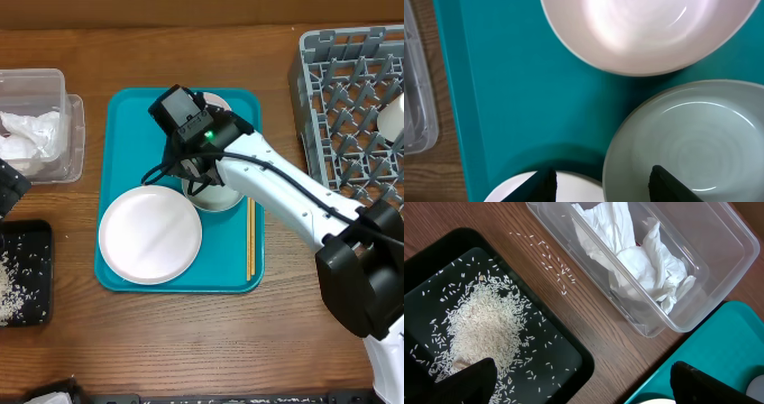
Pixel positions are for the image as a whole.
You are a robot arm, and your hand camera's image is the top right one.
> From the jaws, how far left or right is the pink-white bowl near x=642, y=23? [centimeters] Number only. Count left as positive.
-2.9
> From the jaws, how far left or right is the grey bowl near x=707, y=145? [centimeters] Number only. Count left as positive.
-7.4
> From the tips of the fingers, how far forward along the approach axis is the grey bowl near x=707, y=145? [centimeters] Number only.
4.9
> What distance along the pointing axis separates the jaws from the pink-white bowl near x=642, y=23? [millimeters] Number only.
90
